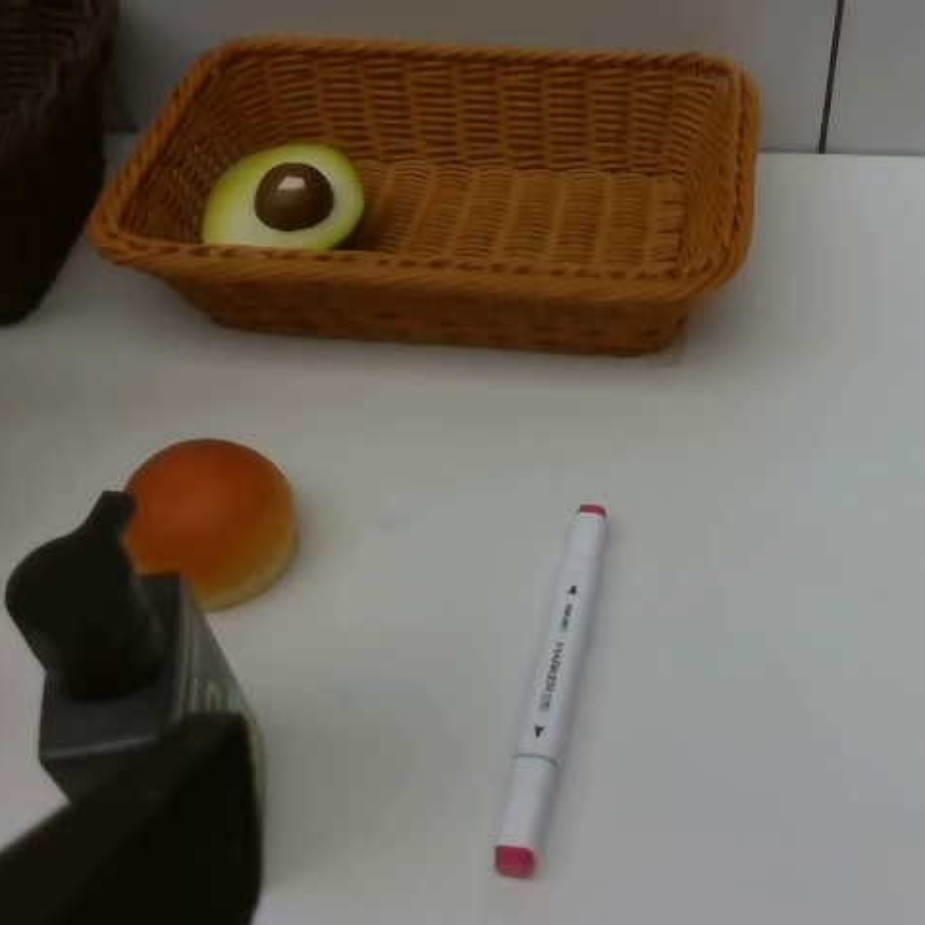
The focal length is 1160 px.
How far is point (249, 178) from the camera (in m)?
0.575
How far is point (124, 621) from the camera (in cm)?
31.2
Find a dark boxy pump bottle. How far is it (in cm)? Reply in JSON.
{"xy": [124, 646], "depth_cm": 31.4}
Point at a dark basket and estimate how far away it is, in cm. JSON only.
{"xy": [52, 43], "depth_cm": 62.5}
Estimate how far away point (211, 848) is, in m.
0.100
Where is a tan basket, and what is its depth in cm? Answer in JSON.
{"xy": [561, 193], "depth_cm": 64.4}
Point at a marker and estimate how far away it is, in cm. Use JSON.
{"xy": [544, 737], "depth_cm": 40.5}
